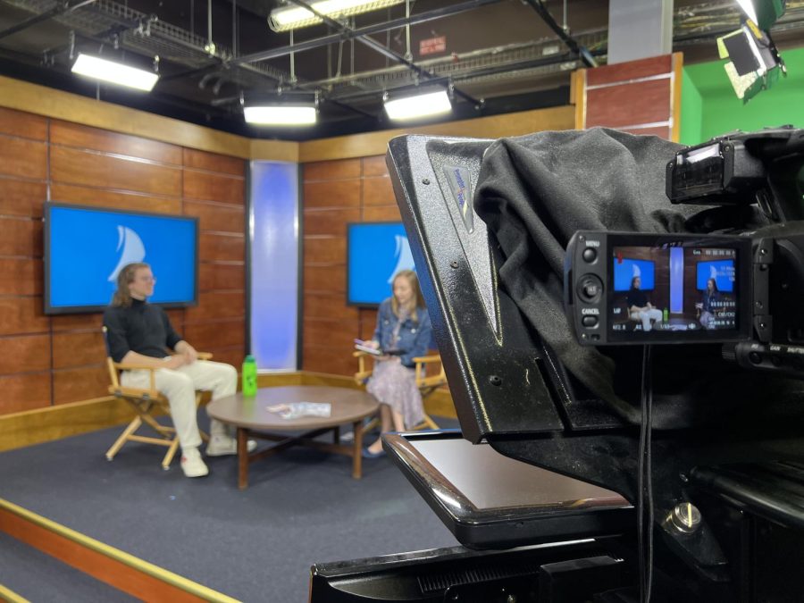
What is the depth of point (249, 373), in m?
4.273
